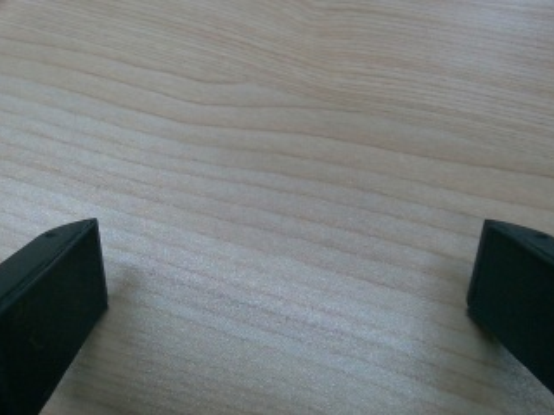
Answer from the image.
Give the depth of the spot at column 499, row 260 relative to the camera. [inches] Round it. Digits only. 3
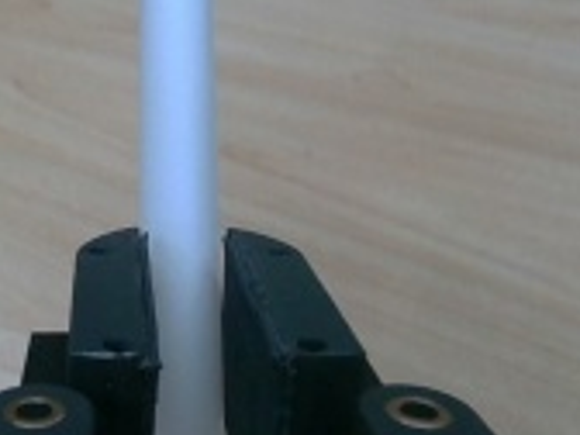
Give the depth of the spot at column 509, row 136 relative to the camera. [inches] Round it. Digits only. 11
